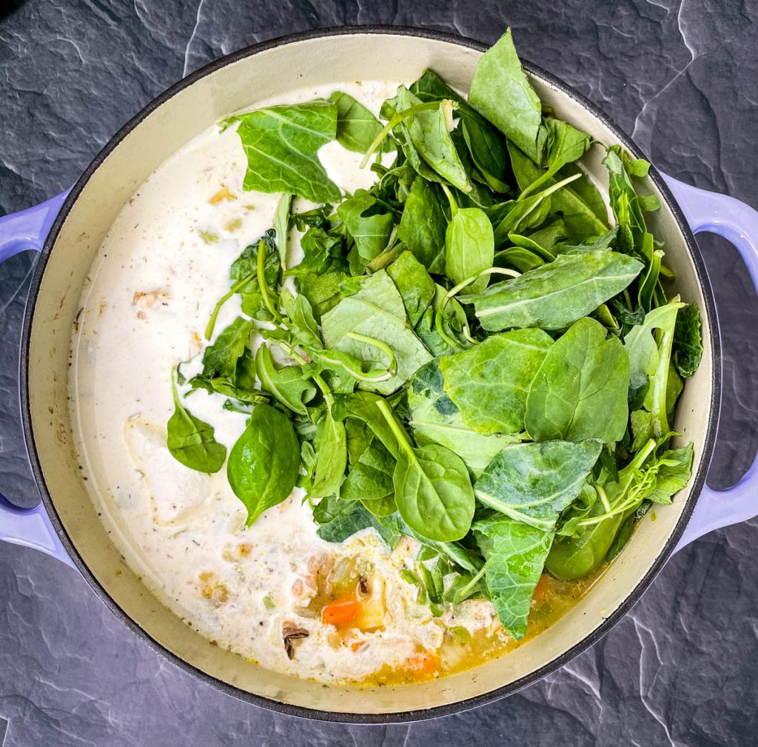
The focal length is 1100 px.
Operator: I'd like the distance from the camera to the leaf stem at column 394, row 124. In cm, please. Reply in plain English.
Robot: The distance from the camera to the leaf stem at column 394, row 124 is 40.2 centimeters.
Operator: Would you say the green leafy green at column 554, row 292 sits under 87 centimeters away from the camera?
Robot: Yes
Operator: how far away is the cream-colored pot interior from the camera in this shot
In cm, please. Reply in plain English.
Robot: The cream-colored pot interior sits 46.1 centimeters from the camera.
